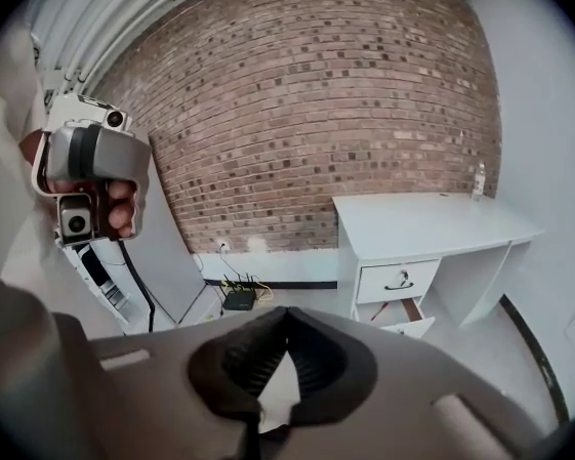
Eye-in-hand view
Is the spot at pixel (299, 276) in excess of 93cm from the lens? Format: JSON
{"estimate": true}
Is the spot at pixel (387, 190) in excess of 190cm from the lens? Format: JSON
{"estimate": false}
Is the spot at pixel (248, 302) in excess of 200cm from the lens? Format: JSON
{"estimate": false}
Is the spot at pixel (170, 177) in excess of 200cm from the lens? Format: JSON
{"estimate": false}
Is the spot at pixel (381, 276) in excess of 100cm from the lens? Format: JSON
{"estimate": false}
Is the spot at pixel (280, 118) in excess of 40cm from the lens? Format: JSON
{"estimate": true}
